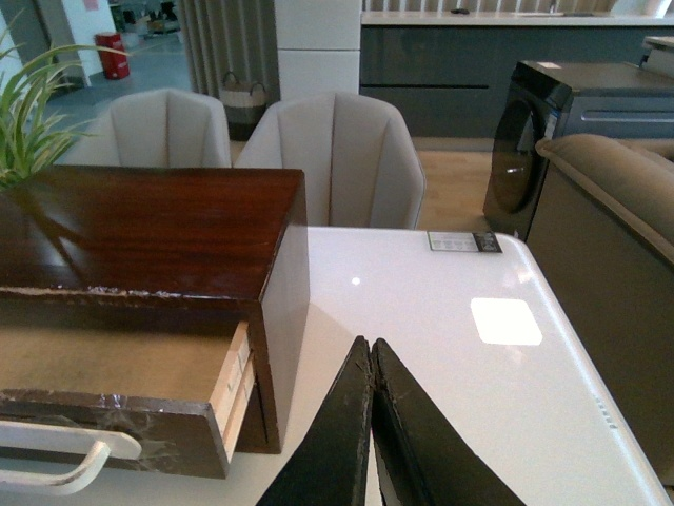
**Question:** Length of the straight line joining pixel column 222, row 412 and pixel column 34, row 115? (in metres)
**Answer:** 0.625 m

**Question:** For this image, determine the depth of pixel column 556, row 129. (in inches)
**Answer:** 59.2 in

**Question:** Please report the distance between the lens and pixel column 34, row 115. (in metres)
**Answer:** 0.639 m

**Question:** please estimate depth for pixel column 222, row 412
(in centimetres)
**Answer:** 27.2 cm

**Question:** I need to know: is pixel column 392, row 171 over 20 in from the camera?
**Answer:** yes

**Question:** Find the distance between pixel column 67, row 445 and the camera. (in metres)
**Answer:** 0.263 m

